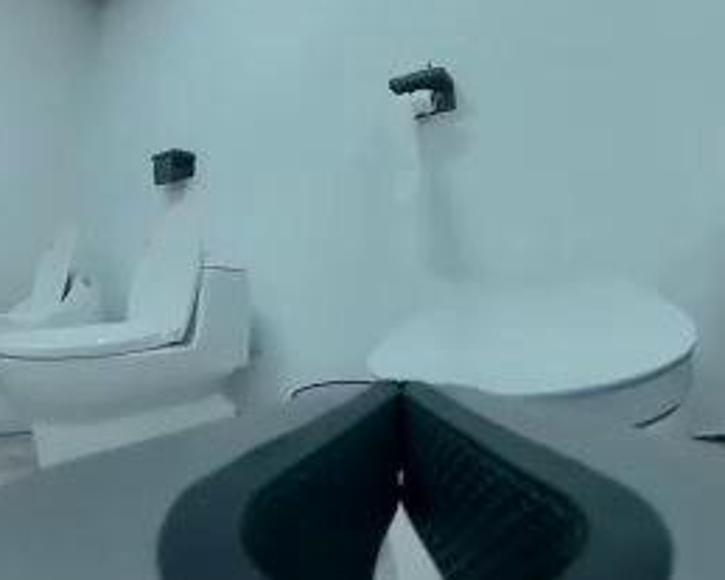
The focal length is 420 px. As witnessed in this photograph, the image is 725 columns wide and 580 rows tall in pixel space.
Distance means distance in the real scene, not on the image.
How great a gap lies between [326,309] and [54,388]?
0.77 metres

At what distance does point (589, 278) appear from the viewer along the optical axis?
974 mm

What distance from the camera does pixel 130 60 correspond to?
191.4 centimetres

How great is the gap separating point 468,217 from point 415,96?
36.2cm

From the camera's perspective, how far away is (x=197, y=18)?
64.38 inches

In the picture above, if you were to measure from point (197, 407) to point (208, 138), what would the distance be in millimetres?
1021

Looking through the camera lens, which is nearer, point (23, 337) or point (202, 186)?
point (23, 337)

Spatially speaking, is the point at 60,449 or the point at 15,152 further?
the point at 15,152

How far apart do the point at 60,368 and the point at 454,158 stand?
43.62 inches

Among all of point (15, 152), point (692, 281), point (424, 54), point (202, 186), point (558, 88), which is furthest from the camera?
point (15, 152)

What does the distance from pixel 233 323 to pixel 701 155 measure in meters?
1.33

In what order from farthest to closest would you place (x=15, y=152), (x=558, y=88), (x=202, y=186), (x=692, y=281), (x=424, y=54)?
1. (x=15, y=152)
2. (x=202, y=186)
3. (x=424, y=54)
4. (x=558, y=88)
5. (x=692, y=281)

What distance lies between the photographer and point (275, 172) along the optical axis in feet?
4.67

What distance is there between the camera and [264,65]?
1.43m

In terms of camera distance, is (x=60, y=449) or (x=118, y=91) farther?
(x=118, y=91)

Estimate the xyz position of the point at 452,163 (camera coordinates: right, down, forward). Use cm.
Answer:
(24.9, -34.3, 111.5)

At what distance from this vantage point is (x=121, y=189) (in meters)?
1.92

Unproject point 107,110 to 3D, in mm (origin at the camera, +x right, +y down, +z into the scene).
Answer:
(-1432, -913, 2012)

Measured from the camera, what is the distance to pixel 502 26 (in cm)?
100.0

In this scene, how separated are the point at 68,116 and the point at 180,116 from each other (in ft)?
3.40

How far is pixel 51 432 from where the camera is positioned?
0.96 metres

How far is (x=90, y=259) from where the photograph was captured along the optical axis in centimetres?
208.1

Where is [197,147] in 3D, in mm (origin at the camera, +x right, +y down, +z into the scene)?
(-694, -563, 1627)
